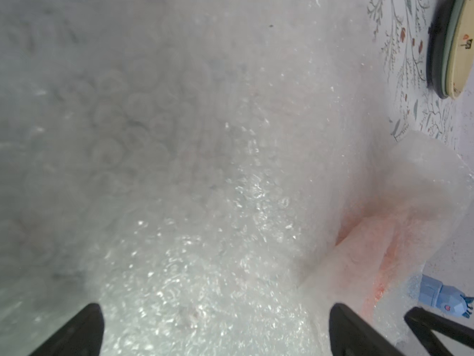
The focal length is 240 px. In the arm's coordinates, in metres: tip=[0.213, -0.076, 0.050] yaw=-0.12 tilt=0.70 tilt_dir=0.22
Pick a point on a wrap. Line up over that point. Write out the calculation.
Wrap: pixel (215, 307)
Spot straight below the gripper: (175, 267)
Gap right in the image ≈ 0.025 m
Gap up in the image ≈ -0.036 m
Image right, in the arm's axes = (cos(yaw), sin(yaw)) = (cos(-0.12), sin(-0.12)) = (0.993, -0.120)
Image up, in the arm's axes = (-sin(yaw), cos(yaw)) = (0.120, 0.993)
Move = gap right × image right + gap up × image up = 0.025 × (0.993, -0.120) + (-0.036) × (0.120, 0.993) = (0.021, -0.039) m
Target = tip + move = (0.213, -0.076) + (0.021, -0.039) = (0.234, -0.115) m
Length of the move = √(0.021² + (-0.039)²) = 0.044 m
Lined up before moving (within 0.02 m)? 0.044 ≥ 0.02, so no
